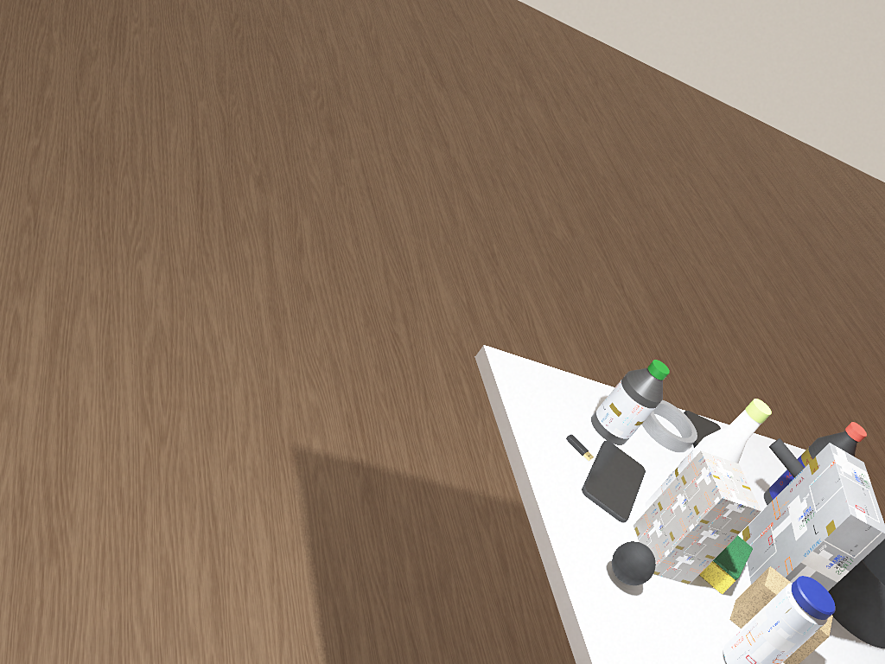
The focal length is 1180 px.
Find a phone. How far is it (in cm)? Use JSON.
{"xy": [614, 482], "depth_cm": 170.0}
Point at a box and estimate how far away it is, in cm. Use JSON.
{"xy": [818, 522], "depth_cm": 162.5}
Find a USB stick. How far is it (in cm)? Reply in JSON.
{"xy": [579, 447], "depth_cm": 172.4}
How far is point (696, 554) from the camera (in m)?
1.58
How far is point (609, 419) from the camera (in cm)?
178.3
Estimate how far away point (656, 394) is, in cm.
175.6
